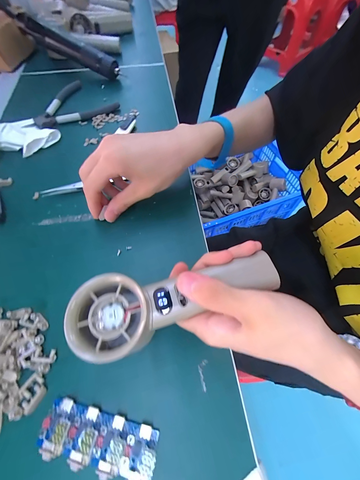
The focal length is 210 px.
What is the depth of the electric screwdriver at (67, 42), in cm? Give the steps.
Edges: (14, 19), (119, 72)
Real span across the line of sight ≈ 23.4 cm
Span in pixels = √((119 - 14)² + (72 - 19)²) = 118 px
Distance = focal length · real span / span in pixels = 210 · 23.4 / 118 = 41.6 cm
